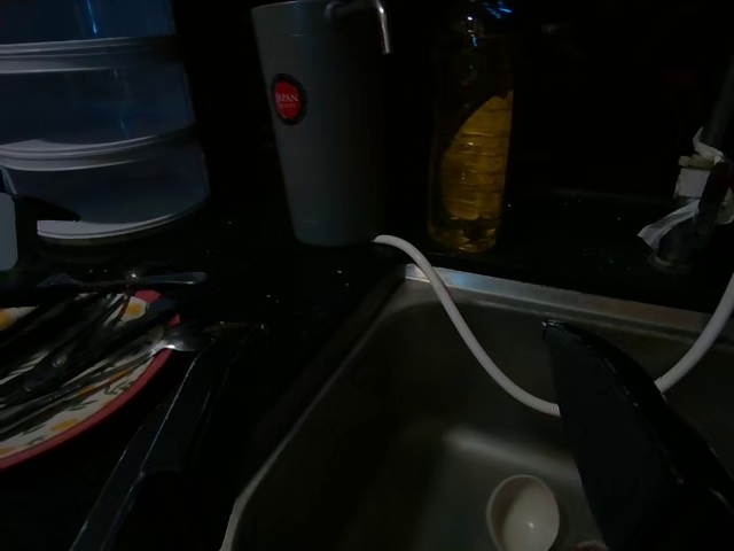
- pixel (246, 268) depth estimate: 0.47 m.
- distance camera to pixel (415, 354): 0.47 m.
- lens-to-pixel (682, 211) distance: 0.38 m.
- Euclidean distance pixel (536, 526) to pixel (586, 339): 0.42 m.
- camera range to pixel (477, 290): 0.46 m.
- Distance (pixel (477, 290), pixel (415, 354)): 0.09 m.
